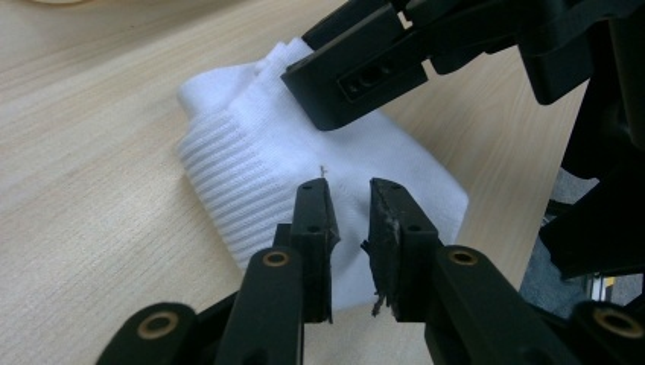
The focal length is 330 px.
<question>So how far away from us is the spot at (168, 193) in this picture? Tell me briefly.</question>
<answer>The spot at (168, 193) sits 13.3 cm from the camera.</answer>
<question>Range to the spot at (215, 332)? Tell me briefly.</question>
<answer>The depth of the spot at (215, 332) is 6.1 cm.</answer>
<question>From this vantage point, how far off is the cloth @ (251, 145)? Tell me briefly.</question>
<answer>The depth at the cloth @ (251, 145) is 12.1 cm.</answer>
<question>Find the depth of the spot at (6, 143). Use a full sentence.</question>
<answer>Seen from the camera, the spot at (6, 143) lies at a depth of 11.9 cm.</answer>
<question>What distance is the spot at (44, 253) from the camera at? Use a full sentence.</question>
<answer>Measured from the camera, the spot at (44, 253) is 11.0 cm away.</answer>
